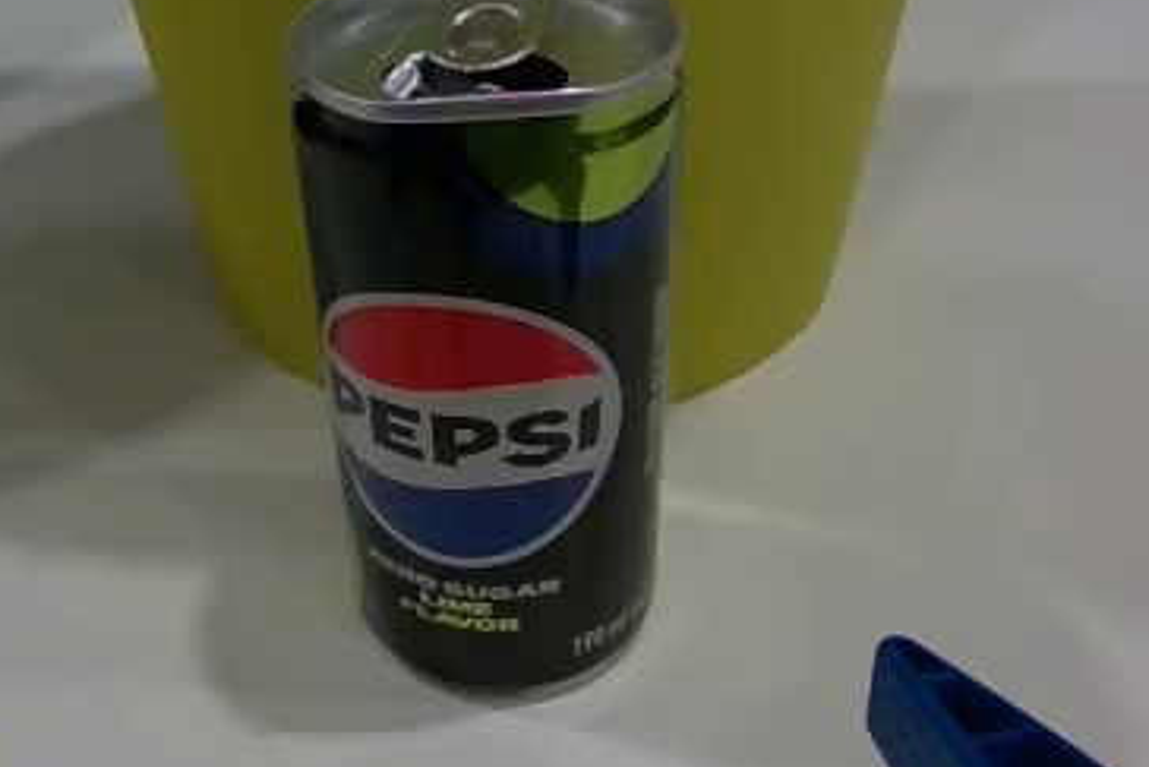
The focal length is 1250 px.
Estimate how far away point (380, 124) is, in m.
0.146
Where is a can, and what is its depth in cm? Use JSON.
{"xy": [487, 206], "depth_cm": 14.7}
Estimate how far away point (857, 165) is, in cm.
26.2
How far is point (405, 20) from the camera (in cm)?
16.5
